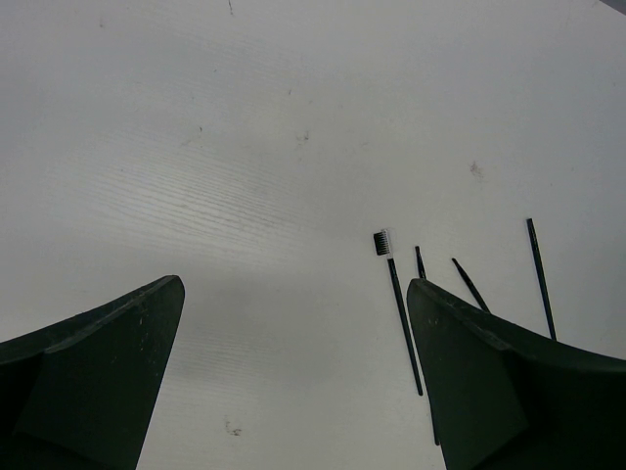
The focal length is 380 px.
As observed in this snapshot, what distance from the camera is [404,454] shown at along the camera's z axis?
38.4cm

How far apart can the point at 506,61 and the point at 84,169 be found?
0.440 meters

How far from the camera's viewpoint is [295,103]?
35.2 centimetres

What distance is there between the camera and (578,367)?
61 mm

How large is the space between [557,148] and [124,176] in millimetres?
463

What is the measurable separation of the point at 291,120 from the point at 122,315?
281 millimetres

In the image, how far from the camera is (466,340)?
0.095 meters

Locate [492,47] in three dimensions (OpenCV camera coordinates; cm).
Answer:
(20.2, -21.3, 41.7)

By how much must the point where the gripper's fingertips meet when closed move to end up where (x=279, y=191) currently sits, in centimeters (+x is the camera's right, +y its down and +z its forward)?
(-2.2, -6.2, 19.7)

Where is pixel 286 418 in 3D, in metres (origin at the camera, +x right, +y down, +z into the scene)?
(-0.021, 0.162, 0.348)

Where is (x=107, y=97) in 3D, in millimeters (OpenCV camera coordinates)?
(-163, -116, 306)

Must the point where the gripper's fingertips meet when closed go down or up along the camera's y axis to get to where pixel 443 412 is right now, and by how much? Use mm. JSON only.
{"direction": "down", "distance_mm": 34}

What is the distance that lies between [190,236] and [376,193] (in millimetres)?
179

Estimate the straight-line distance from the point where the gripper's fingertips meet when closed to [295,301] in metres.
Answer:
0.205

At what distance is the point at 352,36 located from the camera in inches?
14.50

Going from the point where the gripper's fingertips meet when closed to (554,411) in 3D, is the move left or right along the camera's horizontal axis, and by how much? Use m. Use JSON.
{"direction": "right", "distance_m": 0.045}

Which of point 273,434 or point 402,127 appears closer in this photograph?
point 273,434

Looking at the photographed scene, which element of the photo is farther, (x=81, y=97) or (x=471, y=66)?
(x=471, y=66)

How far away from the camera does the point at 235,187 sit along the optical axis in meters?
0.335

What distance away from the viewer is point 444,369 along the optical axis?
0.362ft

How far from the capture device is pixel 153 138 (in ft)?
1.035

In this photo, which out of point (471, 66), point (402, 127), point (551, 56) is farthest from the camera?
point (551, 56)

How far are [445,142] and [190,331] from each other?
312mm

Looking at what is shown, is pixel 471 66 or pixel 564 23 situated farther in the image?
pixel 564 23

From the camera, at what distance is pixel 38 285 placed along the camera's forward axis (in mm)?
291

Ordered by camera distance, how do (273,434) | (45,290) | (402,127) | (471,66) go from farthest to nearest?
1. (471,66)
2. (402,127)
3. (273,434)
4. (45,290)

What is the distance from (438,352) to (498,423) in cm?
3.6
